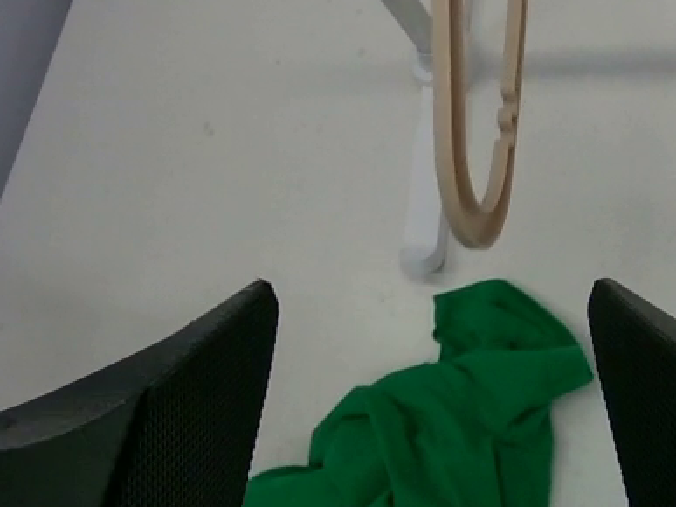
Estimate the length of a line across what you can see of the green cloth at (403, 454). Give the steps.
True size ≈ 16.6 cm
Endpoints: (318, 427), (549, 501)
Size in the image = √((549 - 318)² + (501 - 427)²) = 243 px
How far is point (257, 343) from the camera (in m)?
0.14
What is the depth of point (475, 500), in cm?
41.6
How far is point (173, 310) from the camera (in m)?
0.64
